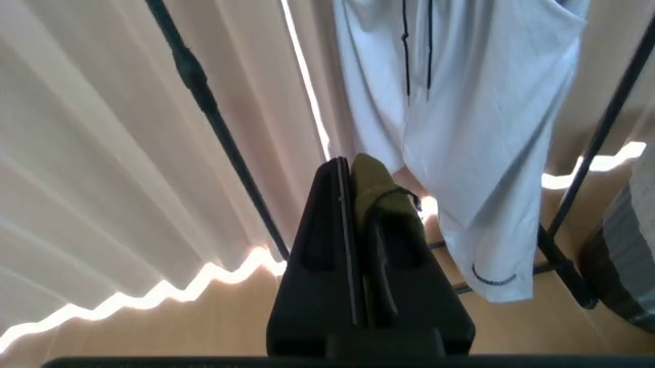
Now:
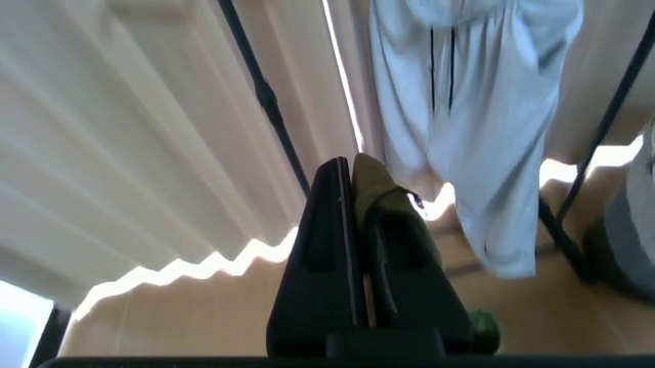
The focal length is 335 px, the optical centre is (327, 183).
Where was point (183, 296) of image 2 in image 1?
[123, 329]
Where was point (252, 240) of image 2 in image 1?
[207, 264]
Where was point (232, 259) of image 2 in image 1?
[183, 287]
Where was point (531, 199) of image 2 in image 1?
[532, 204]
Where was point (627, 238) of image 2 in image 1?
[635, 254]
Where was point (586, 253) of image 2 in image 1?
[583, 271]
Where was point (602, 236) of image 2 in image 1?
[601, 252]
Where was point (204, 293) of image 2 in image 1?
[148, 324]
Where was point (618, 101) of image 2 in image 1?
[622, 91]
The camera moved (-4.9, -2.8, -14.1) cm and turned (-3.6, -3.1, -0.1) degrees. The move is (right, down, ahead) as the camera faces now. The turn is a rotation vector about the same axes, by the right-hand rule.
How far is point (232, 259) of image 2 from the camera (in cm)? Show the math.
Same point in image 1: (183, 287)
Lens distortion: small
Without the rotation = (183, 287) rotated by (3.6, 3.1, 0.1) degrees = (206, 262)
Parallax in x = 206 − 232 = -26 px
Pixels from centre = 206 − 327 = -121 px
Depth = (focal length × move right − pixels from centre × move ahead) / parallax = (335 × (-4.9) − (-121) × (-14.1)) / (-26) = (-1641.5 − 1706.1) / (-26) = -3347.6 / (-26) = 128.8 cm
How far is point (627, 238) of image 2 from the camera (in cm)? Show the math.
Same point in image 1: (635, 254)
Lens distortion: small
Without the rotation = (635, 254) rotated by (3.6, 3.1, 0.1) degrees = (666, 236)
Parallax in x = 666 − 627 = 39 px
Pixels from centre = 666 − 327 = 339 px
Depth = (focal length × move right − pixels from centre × move ahead) / parallax = (335 × (-4.9) − 339 × (-14.1)) / 39 = (-1641.5 − (-4779.9)) / 39 = 3138.4 / 39 = 80.5 cm
